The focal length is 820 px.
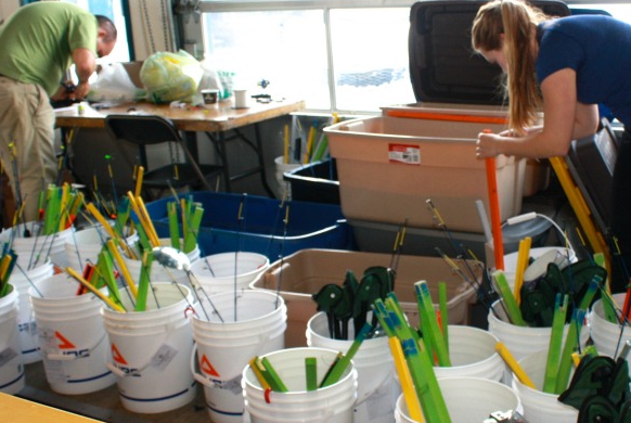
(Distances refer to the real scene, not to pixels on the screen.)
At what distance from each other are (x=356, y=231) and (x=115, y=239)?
2.76 ft

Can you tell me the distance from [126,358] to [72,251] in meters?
0.68

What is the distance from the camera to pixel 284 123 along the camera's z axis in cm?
451

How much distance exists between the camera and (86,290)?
206cm

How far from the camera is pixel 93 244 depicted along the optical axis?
8.38 ft

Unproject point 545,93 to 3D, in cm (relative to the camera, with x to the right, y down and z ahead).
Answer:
(58, -30, 205)

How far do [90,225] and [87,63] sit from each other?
118 centimetres

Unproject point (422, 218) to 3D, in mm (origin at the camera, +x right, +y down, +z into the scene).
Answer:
(340, 22, 2606)

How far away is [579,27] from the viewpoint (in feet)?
6.65

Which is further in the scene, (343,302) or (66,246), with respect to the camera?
(66,246)

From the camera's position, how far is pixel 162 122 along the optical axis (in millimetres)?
3560

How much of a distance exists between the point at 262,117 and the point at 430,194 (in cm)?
151

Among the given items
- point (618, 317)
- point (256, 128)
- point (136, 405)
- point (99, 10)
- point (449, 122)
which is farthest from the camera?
point (99, 10)

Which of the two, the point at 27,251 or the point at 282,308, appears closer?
the point at 282,308

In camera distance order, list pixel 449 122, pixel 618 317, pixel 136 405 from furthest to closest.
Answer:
1. pixel 449 122
2. pixel 136 405
3. pixel 618 317

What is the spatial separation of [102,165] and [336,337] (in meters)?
3.69

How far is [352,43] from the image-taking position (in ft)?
14.1

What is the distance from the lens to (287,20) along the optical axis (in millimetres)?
4455

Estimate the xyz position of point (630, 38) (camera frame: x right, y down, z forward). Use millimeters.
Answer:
(801, -440, 2068)

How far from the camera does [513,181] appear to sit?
8.52ft

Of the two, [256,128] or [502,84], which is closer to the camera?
[502,84]

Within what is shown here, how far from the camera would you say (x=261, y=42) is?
15.1 feet

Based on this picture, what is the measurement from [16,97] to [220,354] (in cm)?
239
